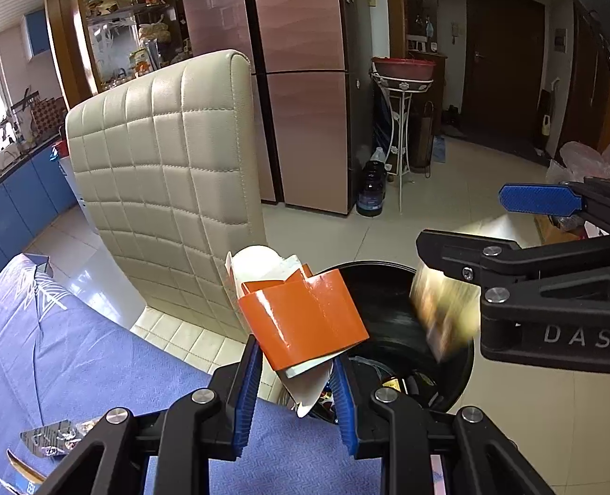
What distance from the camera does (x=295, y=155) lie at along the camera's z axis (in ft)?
4.711

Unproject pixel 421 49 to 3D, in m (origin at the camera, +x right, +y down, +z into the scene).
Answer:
(1.172, -2.002, 2.217)

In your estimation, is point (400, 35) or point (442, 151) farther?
point (442, 151)

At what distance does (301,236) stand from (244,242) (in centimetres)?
116.4

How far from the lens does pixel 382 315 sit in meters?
0.406

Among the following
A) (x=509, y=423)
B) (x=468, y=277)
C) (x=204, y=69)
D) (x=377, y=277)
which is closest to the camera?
(x=468, y=277)

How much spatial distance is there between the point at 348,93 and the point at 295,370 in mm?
1306

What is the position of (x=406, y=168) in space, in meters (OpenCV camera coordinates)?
(0.645, -0.508, 1.713)

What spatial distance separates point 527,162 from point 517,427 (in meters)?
2.698

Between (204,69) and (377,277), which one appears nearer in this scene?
(204,69)

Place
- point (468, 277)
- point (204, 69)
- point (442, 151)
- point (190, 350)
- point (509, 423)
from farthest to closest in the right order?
point (442, 151) > point (509, 423) > point (190, 350) > point (204, 69) > point (468, 277)

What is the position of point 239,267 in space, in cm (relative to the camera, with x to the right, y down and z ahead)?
(-2.6, 0.8, 11.1)

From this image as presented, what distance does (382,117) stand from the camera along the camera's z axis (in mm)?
1649

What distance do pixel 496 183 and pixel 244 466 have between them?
94.25 inches

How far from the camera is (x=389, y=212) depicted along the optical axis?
63.22 inches

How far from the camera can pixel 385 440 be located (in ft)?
0.197

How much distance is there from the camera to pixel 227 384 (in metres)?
0.082

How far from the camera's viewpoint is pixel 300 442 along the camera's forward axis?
15.5 cm

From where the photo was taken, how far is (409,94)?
135.5cm

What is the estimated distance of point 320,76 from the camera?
43.50 inches

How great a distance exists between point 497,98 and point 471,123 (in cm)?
52.4

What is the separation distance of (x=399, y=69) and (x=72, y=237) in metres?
2.581

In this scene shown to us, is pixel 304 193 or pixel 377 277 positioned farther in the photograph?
pixel 304 193
